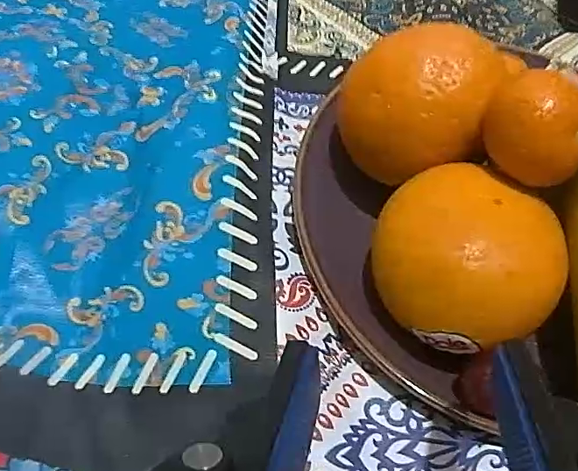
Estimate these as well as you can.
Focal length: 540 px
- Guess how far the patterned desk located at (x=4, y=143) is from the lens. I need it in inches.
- About 7.7 in from the camera.
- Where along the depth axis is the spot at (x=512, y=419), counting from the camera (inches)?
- Roughly 3.5 in from the viewpoint.
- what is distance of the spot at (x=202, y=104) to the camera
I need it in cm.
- Around 21.7 cm.
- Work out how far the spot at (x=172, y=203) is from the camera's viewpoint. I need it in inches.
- Approximately 7.6 in.
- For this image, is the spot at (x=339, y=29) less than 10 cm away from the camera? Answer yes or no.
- No
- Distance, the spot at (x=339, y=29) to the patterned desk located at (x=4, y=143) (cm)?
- I get 19.5 cm.
